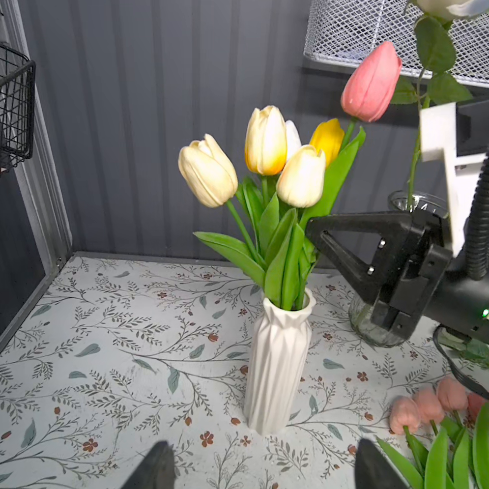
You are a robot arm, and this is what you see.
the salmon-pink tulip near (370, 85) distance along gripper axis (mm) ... 185
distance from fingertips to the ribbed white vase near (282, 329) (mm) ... 218
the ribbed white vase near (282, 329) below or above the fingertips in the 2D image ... above
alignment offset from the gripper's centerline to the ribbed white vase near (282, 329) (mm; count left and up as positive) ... (-20, -101)
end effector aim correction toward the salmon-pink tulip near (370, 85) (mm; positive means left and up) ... (-73, 90)
